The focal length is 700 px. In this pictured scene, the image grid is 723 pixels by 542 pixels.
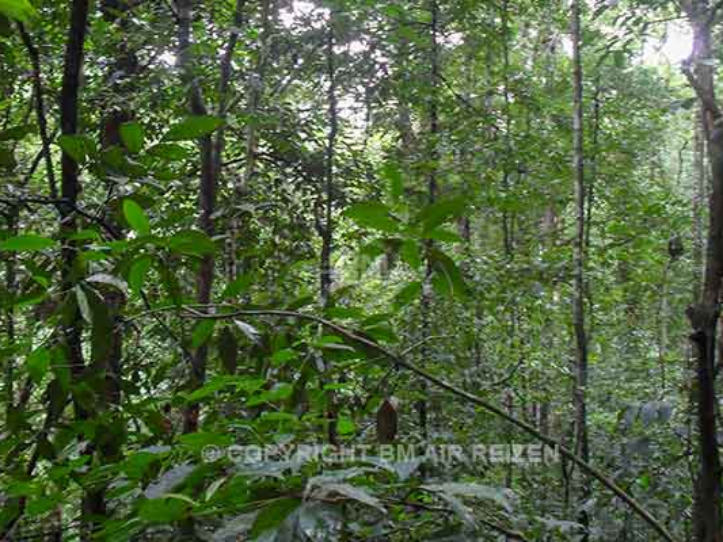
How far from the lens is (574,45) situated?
12.7ft

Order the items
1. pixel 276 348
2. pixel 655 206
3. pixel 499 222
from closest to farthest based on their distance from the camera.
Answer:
1. pixel 276 348
2. pixel 655 206
3. pixel 499 222

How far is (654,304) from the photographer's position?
7.69m

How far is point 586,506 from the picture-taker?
2470 mm

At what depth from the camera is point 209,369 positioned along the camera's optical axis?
2584 mm

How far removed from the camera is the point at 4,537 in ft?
3.68

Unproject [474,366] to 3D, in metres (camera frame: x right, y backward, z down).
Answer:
(0.57, -3.56, 0.49)

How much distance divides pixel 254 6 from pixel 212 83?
0.76 metres

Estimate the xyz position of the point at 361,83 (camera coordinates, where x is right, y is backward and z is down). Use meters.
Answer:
(0.00, -3.95, -1.06)

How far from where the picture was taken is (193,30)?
3129 millimetres

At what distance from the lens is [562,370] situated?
434 centimetres

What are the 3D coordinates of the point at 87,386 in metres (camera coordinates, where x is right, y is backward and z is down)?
(-0.42, -1.08, 0.18)

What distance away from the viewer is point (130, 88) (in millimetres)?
3218

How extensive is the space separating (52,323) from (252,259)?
1.82 metres

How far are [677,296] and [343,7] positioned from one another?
4.99 metres

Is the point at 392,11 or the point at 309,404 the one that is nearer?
the point at 309,404

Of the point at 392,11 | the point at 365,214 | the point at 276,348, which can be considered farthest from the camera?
the point at 392,11

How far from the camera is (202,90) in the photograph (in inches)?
125

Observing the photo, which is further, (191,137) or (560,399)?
(560,399)

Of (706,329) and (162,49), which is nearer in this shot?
(706,329)

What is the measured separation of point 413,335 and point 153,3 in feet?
6.61

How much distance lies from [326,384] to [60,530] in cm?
53

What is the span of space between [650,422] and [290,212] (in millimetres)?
2171
